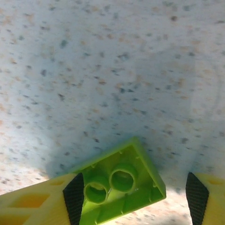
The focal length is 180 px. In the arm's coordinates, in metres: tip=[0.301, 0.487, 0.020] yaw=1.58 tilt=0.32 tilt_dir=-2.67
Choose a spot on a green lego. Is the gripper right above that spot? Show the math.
Green lego: at (118, 187)
Going straight down, the gripper lands at: (135, 182)
Gap right in the image ≈ -0.008 m
Gap up in the image ≈ -0.002 m
Image right, in the arm's axes = (cos(yaw), sin(yaw)) = (cos(1.58), sin(1.58)) = (-0.009, 1.000)
Image up, in the arm's axes = (-sin(yaw), cos(yaw)) = (-1.000, -0.009)
Move = gap right × image right + gap up × image up = -0.008 × (-0.009, 1.000) + (-0.002) × (-1.000, -0.009) = (0.002, -0.008) m
Goal = tip + move = (0.301, 0.487) + (0.002, -0.008) = (0.303, 0.479) m
Length of the move = √(0.002² + (-0.008)²) = 0.008 m
Lined up (within 0.02 m)? 0.008 < 0.02, so yes
